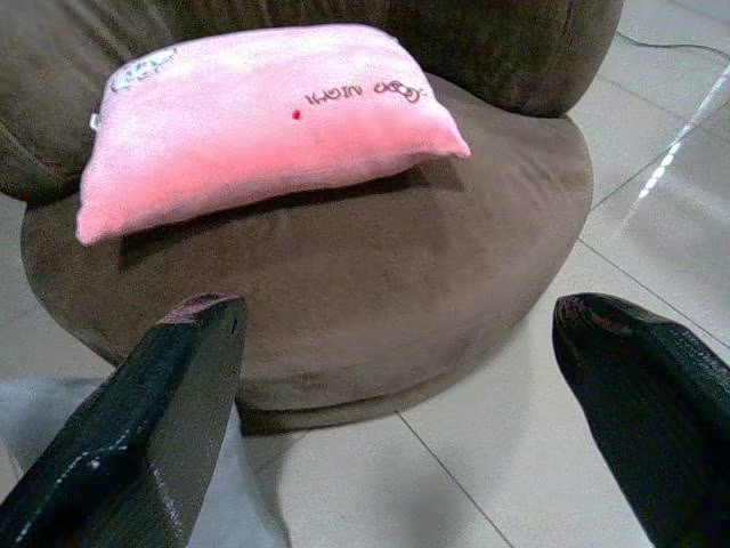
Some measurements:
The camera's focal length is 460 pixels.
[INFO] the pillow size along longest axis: 353 mm.
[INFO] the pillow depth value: 451 mm.
